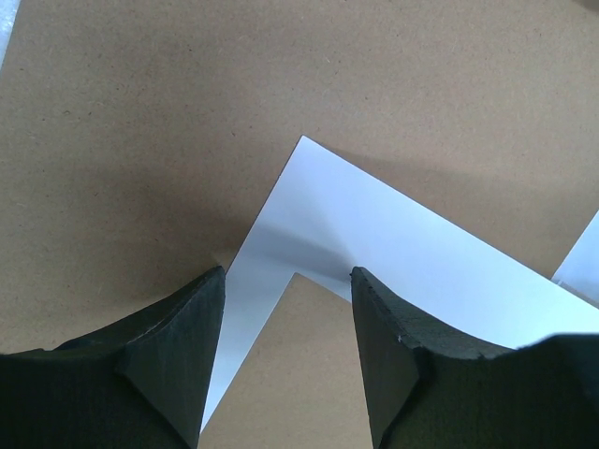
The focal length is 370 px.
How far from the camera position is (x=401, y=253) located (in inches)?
6.80

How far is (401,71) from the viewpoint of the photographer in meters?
0.146

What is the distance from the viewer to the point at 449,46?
0.150 m

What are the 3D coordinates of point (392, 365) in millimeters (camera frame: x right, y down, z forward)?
(20, 30, 81)

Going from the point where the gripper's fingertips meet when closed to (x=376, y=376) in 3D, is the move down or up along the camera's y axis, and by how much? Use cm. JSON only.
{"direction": "down", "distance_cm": 2.1}

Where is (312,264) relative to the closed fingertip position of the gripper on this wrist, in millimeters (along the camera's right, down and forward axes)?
(11, -3, 13)

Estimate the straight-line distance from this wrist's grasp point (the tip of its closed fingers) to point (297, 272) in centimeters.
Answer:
1.3

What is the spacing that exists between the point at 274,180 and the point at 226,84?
37mm

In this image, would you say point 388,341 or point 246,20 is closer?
point 388,341

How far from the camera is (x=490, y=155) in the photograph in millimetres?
180

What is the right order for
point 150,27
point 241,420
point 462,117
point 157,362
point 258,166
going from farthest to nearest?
point 241,420
point 462,117
point 258,166
point 150,27
point 157,362

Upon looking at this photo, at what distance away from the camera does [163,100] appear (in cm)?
11.5

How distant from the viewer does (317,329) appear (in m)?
0.180

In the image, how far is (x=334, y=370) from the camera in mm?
197

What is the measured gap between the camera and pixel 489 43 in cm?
15.7

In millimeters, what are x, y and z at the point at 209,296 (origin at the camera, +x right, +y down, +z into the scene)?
(-32, 23, 125)

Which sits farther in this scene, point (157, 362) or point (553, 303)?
point (553, 303)

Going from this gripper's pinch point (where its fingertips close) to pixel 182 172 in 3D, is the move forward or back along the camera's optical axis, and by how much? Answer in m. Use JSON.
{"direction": "back", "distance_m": 0.022}

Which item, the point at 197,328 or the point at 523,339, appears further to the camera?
the point at 523,339

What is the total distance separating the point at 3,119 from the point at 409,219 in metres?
0.152

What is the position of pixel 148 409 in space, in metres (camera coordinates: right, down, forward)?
(-0.033, 0.038, 0.077)

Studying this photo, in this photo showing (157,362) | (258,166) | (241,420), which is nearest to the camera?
(157,362)

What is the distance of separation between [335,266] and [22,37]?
5.23 inches

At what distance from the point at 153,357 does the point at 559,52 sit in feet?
0.700

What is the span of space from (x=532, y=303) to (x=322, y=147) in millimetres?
152

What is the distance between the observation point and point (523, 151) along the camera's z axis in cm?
18.9

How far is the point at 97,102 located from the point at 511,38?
0.553 feet
